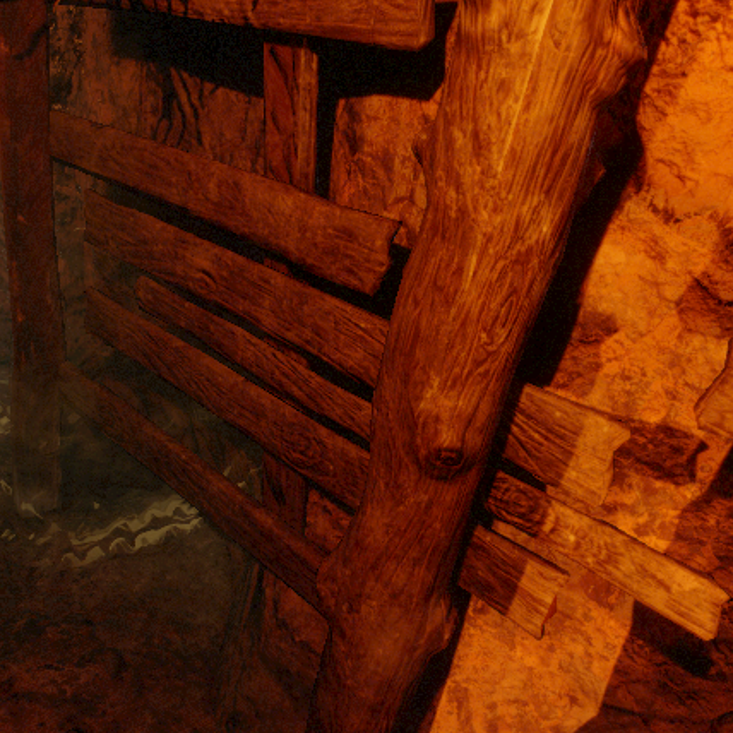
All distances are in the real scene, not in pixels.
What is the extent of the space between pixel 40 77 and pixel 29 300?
1.09m

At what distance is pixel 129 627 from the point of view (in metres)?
2.93

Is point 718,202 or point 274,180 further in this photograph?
point 274,180

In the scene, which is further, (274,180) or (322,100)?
(322,100)

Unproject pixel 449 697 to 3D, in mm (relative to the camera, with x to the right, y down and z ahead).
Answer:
(344, 1349, 2200)

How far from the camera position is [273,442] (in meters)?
2.22

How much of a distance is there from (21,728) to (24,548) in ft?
3.81

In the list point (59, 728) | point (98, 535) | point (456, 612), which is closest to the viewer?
point (456, 612)

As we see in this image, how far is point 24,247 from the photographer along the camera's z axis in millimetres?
2923

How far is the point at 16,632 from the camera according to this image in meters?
2.81

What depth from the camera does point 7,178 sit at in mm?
2770

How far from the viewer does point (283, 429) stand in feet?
7.11

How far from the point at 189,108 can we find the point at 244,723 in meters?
2.87

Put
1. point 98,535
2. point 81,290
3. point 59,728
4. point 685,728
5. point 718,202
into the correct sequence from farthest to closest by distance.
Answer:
point 81,290
point 98,535
point 59,728
point 685,728
point 718,202

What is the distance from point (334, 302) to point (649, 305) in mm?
994

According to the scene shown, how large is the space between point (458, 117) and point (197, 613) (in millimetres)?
2991

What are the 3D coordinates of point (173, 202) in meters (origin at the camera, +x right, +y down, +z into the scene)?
(-0.78, -0.67, 2.30)

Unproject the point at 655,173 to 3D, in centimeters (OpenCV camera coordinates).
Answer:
(79, -52, 144)

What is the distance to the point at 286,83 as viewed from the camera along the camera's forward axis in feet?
6.30

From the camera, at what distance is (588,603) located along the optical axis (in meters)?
2.00

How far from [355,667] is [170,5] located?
2418mm

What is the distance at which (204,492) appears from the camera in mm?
2578
